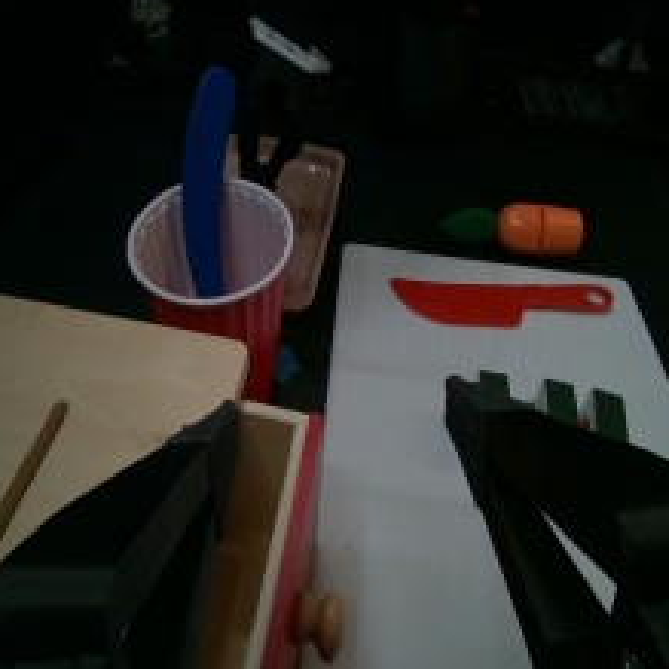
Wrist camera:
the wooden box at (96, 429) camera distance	198 mm
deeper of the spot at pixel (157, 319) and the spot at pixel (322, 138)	the spot at pixel (322, 138)
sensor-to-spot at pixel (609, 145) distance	564 mm
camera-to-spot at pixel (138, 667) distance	98 mm
